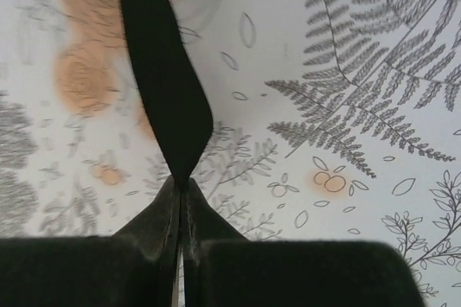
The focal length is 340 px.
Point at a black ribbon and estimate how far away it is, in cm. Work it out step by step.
Pixel: (158, 64)
Opposite edges: (132, 68), (185, 48)
Apparent span = sqrt((185 - 132)**2 + (68 - 48)**2) = 57 px
Actual span ~ 2.5 cm
Distance = focal length * actual span / apparent span = 340 * 2.5 / 57 = 14.9 cm
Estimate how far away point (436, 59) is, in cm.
11.8
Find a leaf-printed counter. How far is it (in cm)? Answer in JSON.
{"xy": [392, 38], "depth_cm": 11.9}
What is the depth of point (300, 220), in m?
0.16
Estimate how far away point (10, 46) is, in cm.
15.9
